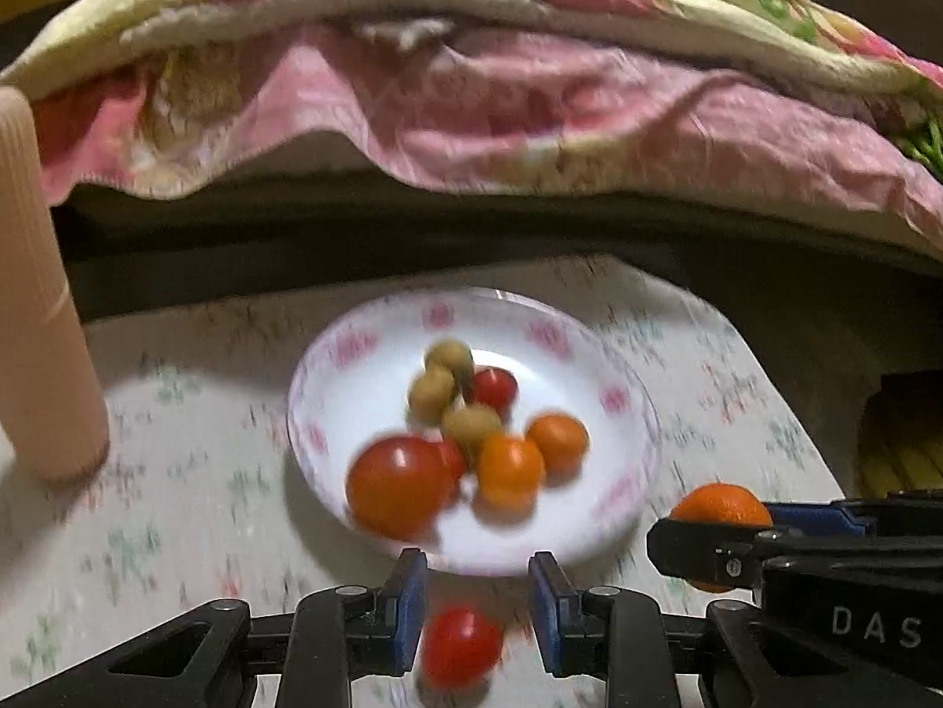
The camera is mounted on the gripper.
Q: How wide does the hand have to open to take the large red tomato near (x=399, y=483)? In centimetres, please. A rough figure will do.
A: 4cm
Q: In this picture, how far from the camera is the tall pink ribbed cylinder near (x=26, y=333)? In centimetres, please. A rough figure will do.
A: 18cm
